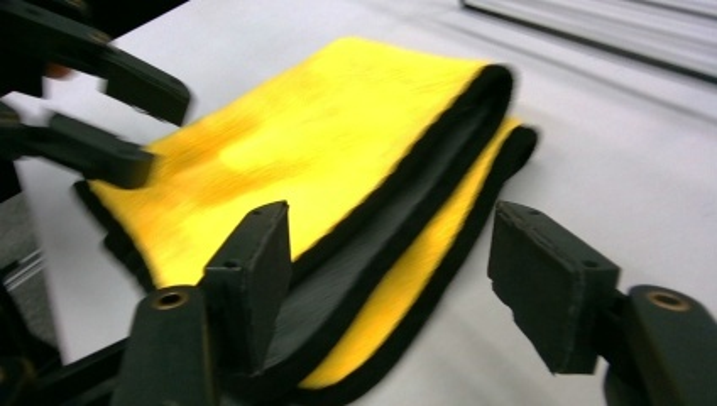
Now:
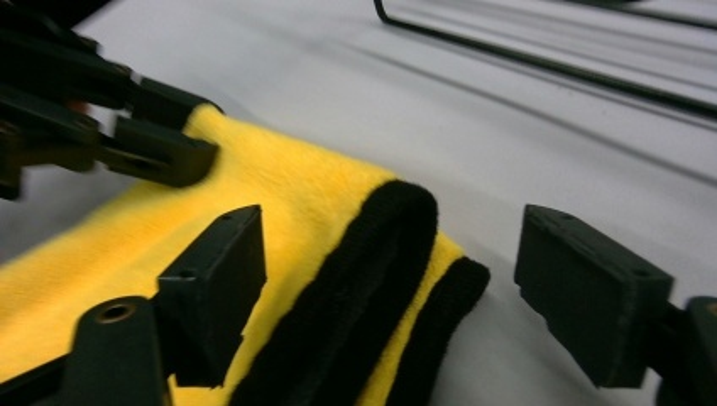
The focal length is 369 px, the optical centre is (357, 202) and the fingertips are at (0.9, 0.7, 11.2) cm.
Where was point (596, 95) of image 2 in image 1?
[614, 59]
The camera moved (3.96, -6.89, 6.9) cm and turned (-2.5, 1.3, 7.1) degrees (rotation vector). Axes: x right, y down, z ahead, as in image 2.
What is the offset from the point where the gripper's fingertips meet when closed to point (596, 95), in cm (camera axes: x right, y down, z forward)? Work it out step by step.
Same point in image 1: (614, 59)
Lens distortion: small
Corrected for the turn = (614, 59) rotated by (2.5, -1.3, -7.1) degrees = (586, 12)
Disparity in y = 12 - 95 = -83 px
Pixels from centre = 12 - 202 = -190 px
Depth = (focal length * move down - pixels from centre * move ahead) / disparity = (369 * (-6.89) - (-190) * 6.9) / (-83) = (-2542.41 - (-1311)) / (-83) = -1231.41 / (-83) = 14.8 cm
Right of the camera = (x - centre x) * depth / focal length = (596 - 357) * 14.8 / 369 = 9.6 cm
Down from the camera = (y - centre y) * depth / focal length = (95 - 202) * 14.8 / 369 = -4.3 cm
Offset = (right, down, depth) - fingertips = (9.6, -4.3, 14.8) - (0.9, 0.7, 11.2) = (8.7, -5.0, 3.6) cm
If I closed now, would that point be between the fingertips? no
